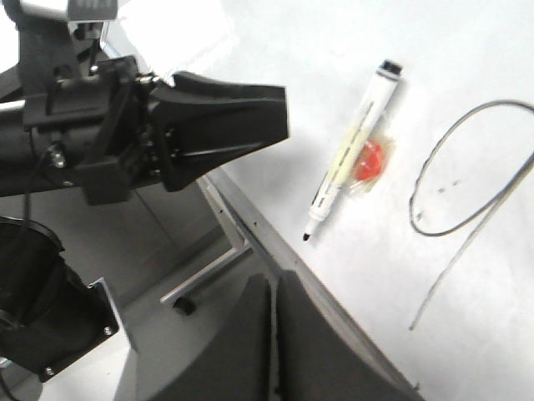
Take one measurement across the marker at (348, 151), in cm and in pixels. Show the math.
True size ≈ 14.7 cm
Endpoints: (304, 240), (393, 62)
Size in pixels = √((393 - 304)² + (240 - 62)²) = 199 px
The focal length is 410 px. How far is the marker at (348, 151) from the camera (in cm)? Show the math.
Distance from the camera = focal length × true size / size in pixels = 410 × 14.7 / 199 = 30.3 cm
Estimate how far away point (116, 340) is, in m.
0.464
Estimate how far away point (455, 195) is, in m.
0.248
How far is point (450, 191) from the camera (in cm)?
25.0
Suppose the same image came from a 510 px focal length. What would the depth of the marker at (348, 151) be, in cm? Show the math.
Distance from the camera = focal length × true size / size in pixels = 510 × 14.7 / 199 = 37.7 cm
